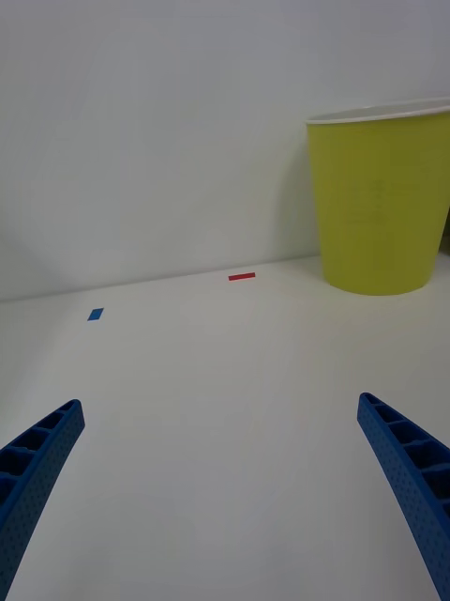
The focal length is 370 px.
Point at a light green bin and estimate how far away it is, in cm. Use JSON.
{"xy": [380, 207], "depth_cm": 44.8}
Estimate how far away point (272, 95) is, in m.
0.539
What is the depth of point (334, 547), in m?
0.235
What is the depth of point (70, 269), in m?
0.664
